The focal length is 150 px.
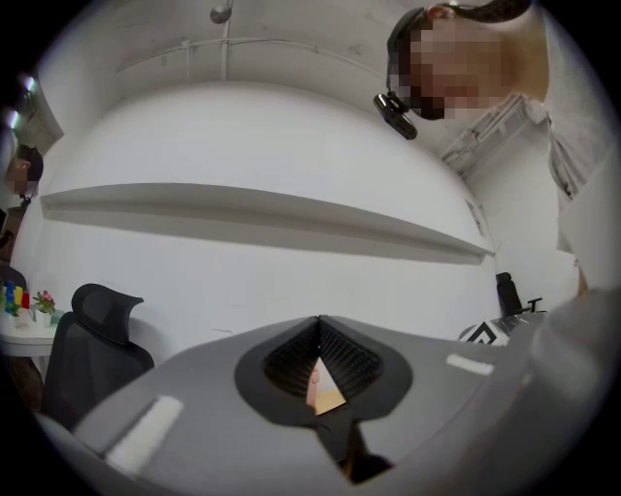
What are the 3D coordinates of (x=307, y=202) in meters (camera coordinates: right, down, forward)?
(-0.021, -0.171, 0.557)

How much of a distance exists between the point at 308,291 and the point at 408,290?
0.589m

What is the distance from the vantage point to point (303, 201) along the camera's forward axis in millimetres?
554

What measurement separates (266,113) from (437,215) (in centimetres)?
133.1

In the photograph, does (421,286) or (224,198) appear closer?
(224,198)

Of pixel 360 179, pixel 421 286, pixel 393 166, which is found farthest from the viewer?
pixel 393 166

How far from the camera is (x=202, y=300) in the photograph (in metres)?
0.442

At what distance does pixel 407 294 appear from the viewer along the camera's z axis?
720 millimetres

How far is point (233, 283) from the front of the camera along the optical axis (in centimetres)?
49.8

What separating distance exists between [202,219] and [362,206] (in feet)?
2.277

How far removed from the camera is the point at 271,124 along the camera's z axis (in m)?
0.663

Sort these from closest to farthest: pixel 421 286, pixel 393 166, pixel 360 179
pixel 360 179
pixel 421 286
pixel 393 166

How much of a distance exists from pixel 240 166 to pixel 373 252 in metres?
0.737

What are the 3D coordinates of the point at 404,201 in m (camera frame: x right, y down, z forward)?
(0.527, -0.257, 0.742)

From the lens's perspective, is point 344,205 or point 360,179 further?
point 360,179

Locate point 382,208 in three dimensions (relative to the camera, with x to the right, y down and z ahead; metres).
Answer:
(0.336, -0.181, 0.649)

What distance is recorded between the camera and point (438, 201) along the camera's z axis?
37.64 inches

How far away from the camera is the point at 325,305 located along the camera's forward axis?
0.572m

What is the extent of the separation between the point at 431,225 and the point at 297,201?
2.743 feet

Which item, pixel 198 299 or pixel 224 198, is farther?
pixel 224 198

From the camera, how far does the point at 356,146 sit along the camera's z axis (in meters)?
0.814

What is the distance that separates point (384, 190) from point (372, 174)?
114 millimetres

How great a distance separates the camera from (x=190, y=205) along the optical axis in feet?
1.733
